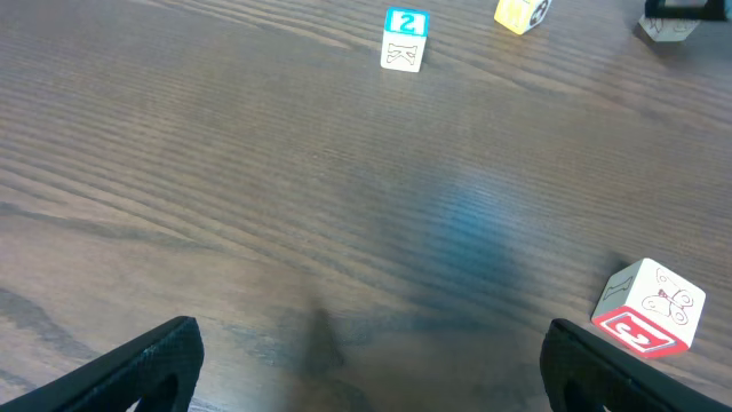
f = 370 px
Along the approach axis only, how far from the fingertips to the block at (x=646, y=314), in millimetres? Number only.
55
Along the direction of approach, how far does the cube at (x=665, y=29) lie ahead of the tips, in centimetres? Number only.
27.4
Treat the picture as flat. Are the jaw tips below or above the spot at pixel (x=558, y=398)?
above
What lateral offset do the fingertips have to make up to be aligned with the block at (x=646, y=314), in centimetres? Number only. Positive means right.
12.3
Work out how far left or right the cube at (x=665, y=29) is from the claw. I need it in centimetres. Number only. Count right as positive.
24.9
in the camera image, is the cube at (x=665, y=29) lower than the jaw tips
no
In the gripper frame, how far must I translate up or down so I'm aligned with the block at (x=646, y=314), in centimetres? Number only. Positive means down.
4.2
